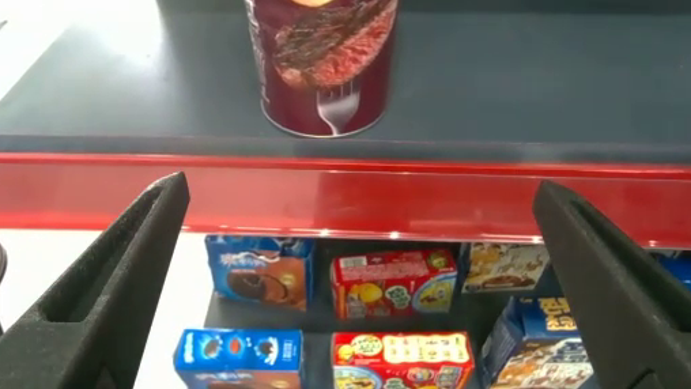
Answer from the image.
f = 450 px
the surface at 140,294 camera distance:
9.3 centimeters
depth at the surface at 437,275:
48.2 centimeters
estimated depth of the surface at 435,174:
18.8 centimeters
